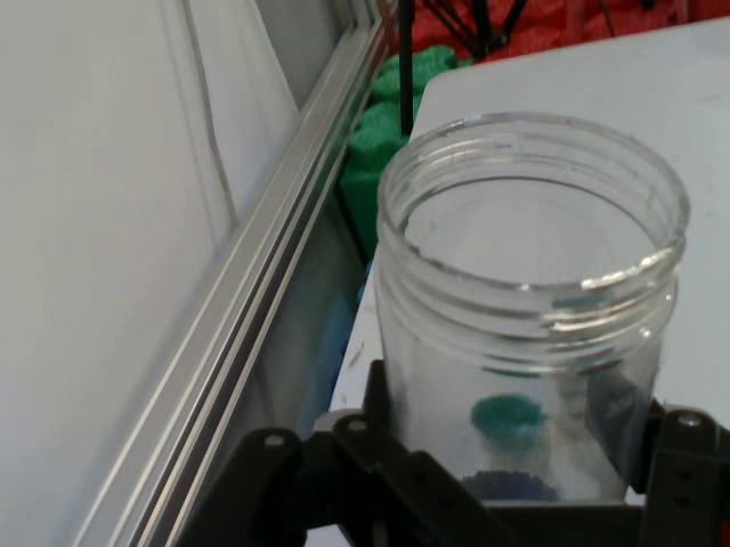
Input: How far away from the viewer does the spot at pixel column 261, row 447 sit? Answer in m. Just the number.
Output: 0.134
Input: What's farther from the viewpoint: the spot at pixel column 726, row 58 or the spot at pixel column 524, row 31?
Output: spot at pixel column 524, row 31
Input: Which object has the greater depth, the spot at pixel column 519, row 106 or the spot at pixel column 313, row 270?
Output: spot at pixel column 313, row 270
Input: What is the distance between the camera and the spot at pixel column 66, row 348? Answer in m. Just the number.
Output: 0.549
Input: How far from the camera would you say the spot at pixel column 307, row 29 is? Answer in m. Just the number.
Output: 1.032
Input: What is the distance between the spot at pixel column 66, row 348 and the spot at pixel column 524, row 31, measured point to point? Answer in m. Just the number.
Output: 0.794
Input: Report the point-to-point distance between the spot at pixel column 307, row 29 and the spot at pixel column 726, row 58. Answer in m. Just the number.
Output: 0.576
